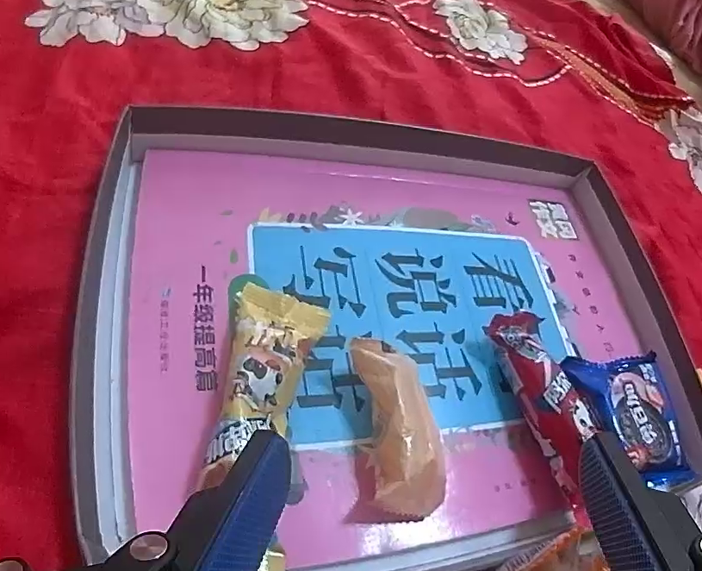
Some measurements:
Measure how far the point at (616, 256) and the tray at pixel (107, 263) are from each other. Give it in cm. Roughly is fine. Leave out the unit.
30
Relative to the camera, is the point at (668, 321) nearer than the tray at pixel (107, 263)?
No.
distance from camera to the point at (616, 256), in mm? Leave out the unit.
317
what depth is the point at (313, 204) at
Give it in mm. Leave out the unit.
283
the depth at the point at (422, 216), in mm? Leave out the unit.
301
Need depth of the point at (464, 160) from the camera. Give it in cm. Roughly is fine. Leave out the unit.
32
